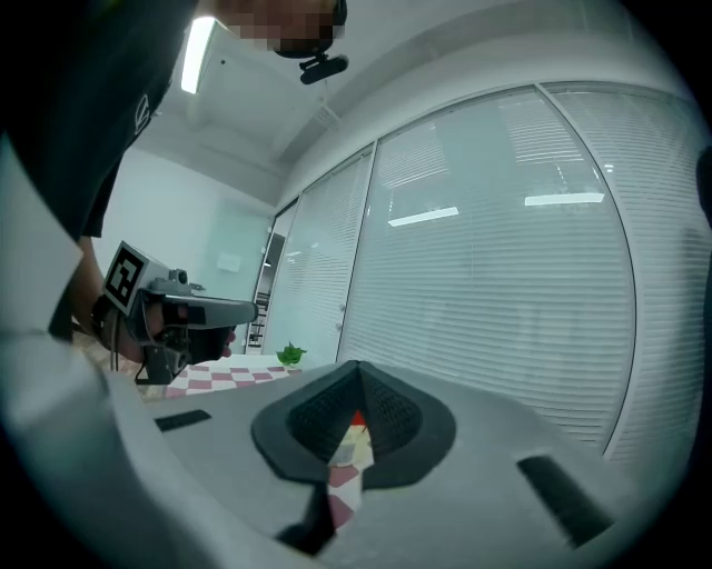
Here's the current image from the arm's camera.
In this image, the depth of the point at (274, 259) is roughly 2.61 m.
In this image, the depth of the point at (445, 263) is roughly 0.57 m.
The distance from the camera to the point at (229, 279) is 2.13 m.
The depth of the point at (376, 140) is 1.01 m.
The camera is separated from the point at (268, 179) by 2.42 m.
